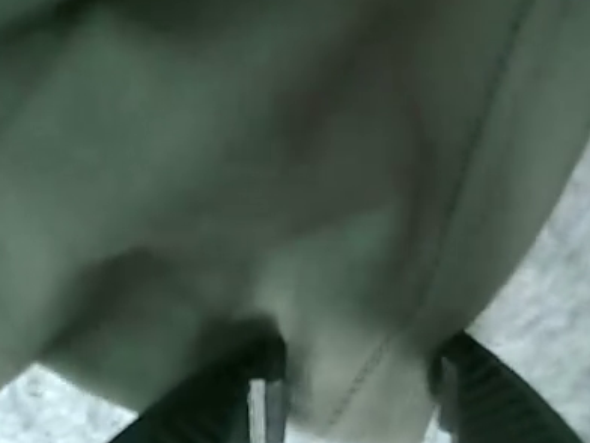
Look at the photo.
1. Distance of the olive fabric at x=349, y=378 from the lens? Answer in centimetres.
12 centimetres
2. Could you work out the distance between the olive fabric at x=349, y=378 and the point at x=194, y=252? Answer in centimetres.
4 centimetres
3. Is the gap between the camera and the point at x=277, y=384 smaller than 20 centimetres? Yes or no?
yes
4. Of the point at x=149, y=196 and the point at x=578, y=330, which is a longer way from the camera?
the point at x=578, y=330
